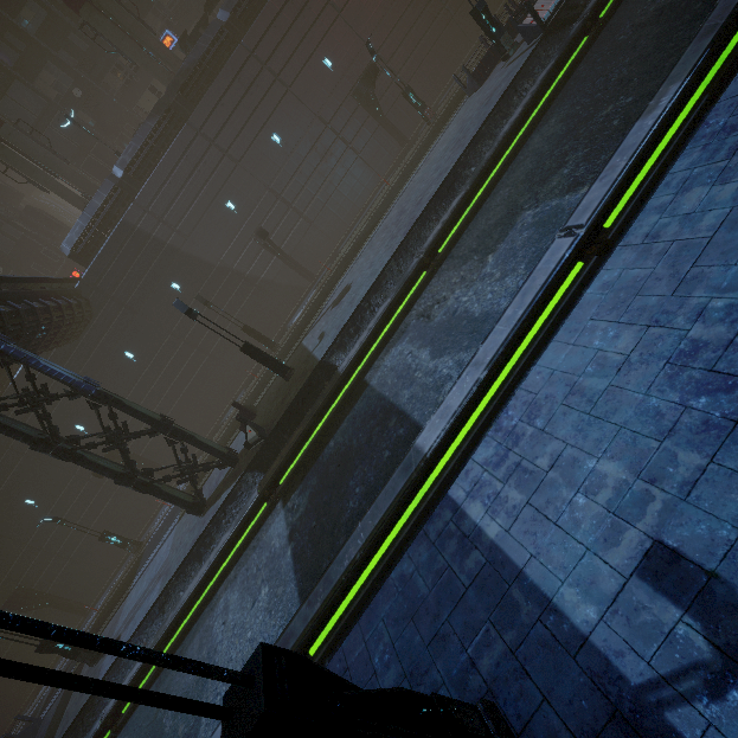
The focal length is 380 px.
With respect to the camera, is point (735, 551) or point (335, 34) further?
point (335, 34)

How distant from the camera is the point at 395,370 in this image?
11.7 meters

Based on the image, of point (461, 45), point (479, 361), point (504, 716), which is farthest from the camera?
point (461, 45)

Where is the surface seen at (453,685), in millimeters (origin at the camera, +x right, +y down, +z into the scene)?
(882, 3322, 3961)

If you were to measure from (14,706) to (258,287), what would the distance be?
121 ft

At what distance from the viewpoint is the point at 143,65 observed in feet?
85.9

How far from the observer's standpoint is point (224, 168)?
25.1 m

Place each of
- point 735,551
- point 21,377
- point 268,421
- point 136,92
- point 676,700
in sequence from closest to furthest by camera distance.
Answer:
1. point 676,700
2. point 735,551
3. point 268,421
4. point 21,377
5. point 136,92

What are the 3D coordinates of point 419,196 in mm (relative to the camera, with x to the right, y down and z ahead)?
(2188, -7445, 16407)

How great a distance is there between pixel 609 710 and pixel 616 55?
15681mm

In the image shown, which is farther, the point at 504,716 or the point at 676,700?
the point at 504,716

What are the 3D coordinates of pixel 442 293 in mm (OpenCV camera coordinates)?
(2308, -2384, 11976)

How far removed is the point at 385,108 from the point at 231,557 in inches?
1167

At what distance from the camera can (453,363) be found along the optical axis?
933cm

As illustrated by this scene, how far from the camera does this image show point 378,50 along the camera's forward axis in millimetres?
26498

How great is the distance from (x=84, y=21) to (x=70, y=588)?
39287 mm

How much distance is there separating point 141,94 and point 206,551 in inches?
1453

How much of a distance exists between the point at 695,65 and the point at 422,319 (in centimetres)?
773

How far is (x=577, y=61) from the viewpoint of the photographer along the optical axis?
524 inches

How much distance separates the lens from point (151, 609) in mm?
14838

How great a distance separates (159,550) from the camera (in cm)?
1938

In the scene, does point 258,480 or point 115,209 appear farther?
point 115,209

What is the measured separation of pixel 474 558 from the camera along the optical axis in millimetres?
4590
